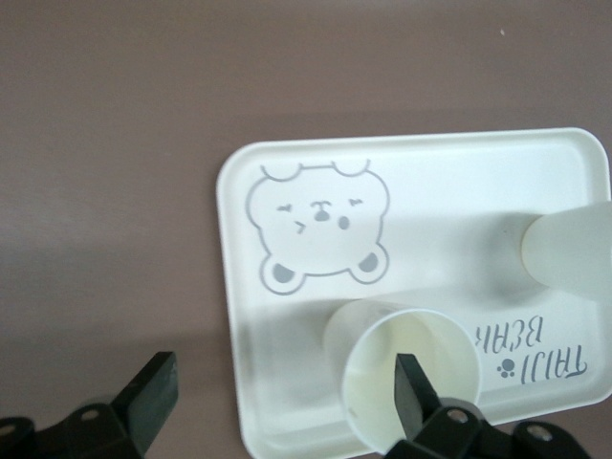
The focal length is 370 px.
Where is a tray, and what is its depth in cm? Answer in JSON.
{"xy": [335, 222], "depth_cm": 26.3}
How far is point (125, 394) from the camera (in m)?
0.118
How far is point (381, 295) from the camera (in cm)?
27.0
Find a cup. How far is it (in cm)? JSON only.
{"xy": [368, 332], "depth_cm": 19.5}
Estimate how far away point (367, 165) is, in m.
0.267
